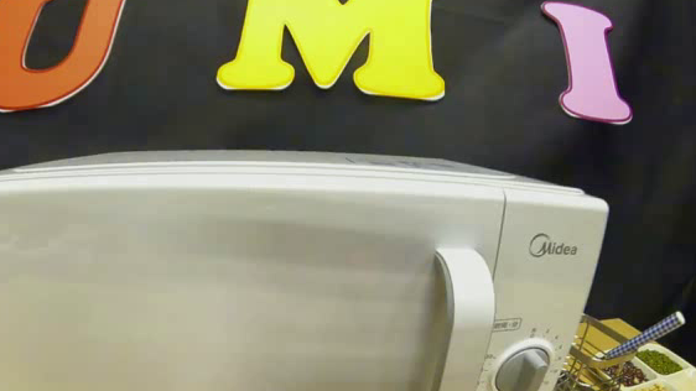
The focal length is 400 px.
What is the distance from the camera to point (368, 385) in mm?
178

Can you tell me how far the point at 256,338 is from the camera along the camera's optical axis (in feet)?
0.54

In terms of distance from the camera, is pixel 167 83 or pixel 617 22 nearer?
pixel 167 83

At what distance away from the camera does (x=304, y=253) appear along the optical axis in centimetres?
16.4

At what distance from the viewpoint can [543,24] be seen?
0.59m

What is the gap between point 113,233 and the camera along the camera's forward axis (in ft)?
0.49

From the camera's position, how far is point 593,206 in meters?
0.18

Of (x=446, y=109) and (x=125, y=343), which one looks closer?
(x=125, y=343)

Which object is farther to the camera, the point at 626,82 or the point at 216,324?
the point at 626,82

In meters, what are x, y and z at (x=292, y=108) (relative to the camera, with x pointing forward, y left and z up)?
(0.560, 0.079, 0.146)

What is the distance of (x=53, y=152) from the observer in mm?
460

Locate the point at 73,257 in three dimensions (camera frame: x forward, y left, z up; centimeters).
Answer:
(14.7, 12.5, -2.6)

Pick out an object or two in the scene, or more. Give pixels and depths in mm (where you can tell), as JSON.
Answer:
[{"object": "door handle", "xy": [466, 332], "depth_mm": 151}, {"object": "white microwave", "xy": [217, 317], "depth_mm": 162}, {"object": "snack dish", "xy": [668, 384], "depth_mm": 277}, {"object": "wire holder", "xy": [577, 384]}]

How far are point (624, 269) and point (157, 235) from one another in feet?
2.61

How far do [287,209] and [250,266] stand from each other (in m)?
0.03

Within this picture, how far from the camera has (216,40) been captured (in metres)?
0.53

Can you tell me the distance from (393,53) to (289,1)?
0.19 m

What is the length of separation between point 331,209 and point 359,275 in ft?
0.12
